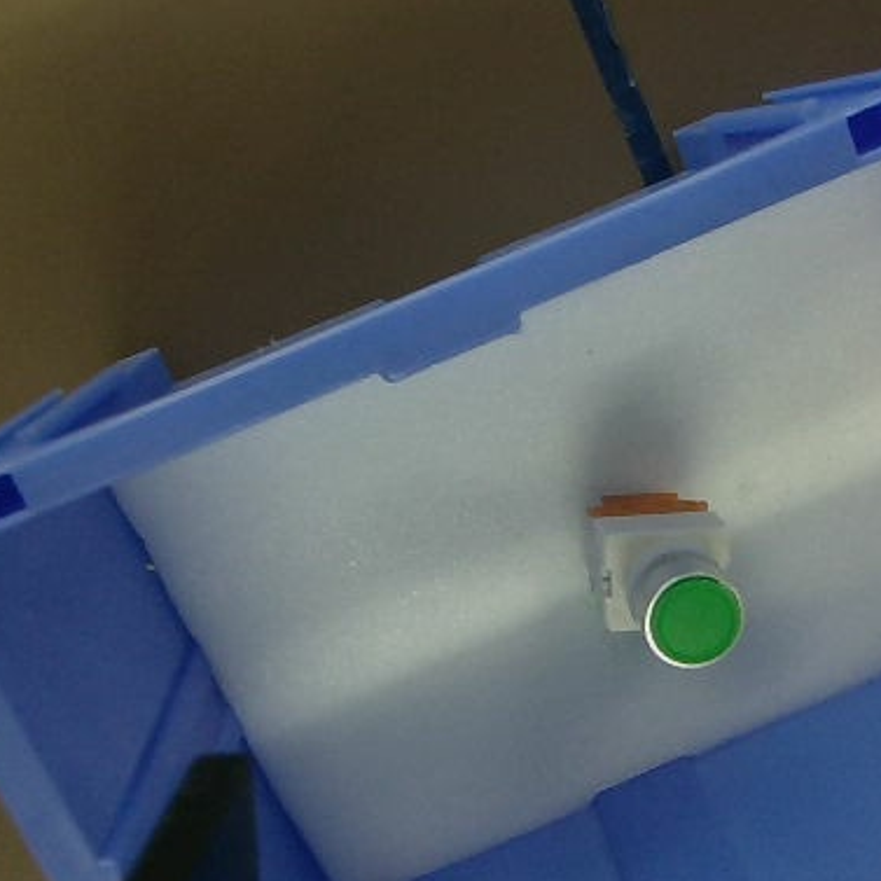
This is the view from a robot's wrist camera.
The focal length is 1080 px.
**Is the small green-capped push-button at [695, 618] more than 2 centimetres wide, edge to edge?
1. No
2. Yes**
2. Yes

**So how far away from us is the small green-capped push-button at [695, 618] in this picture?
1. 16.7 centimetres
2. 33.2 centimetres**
2. 33.2 centimetres

